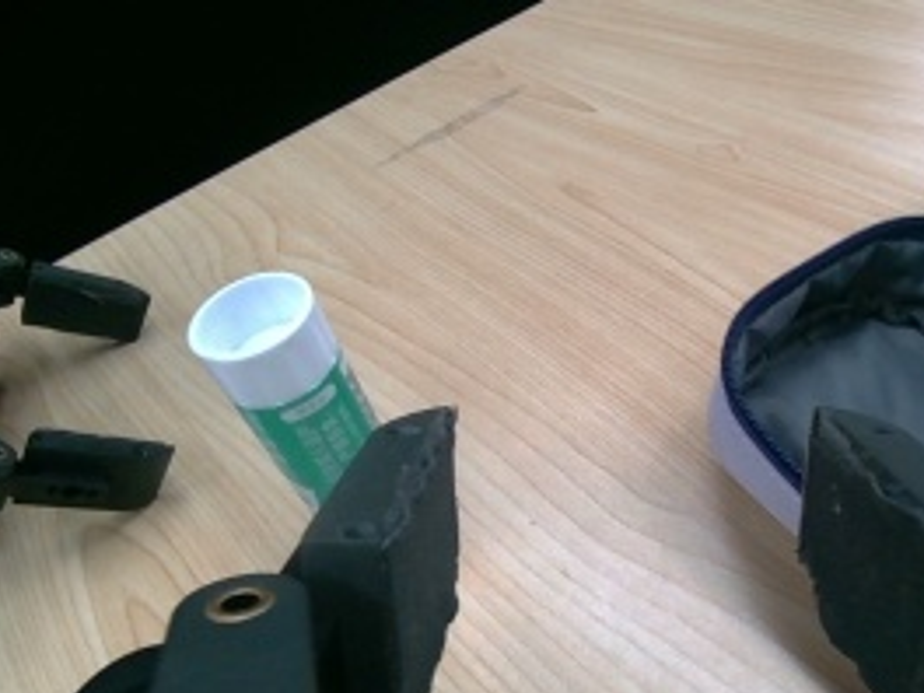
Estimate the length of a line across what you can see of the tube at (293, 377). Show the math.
Actual span ≈ 2.4 cm
Edges: (242, 417), (336, 344)
Span in pixels = sqrt((336 - 242)^2 + (417 - 344)^2) = 119 px
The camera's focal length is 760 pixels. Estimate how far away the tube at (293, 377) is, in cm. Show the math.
Distance = focal length * actual span / span in pixels = 760 * 2.4 / 119 = 15.3 cm
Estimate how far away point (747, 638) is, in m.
0.188
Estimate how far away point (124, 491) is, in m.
0.233
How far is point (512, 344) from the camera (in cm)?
27.0
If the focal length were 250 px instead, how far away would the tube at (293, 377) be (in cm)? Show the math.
Distance = focal length * actual span / span in pixels = 250 * 2.4 / 119 = 5.0 cm
